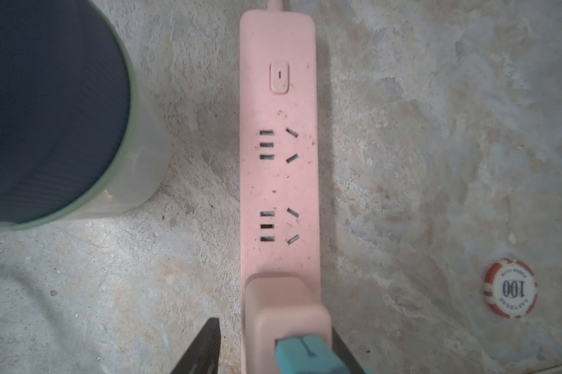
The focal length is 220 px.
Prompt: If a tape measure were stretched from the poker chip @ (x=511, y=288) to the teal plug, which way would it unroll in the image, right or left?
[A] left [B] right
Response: [A] left

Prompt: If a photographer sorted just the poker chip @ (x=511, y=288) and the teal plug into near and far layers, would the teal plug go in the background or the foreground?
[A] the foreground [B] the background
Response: [A] the foreground

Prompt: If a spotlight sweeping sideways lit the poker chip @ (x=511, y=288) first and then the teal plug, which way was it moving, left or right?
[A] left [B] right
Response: [A] left

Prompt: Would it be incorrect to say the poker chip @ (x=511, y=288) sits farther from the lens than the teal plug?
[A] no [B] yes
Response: [A] no

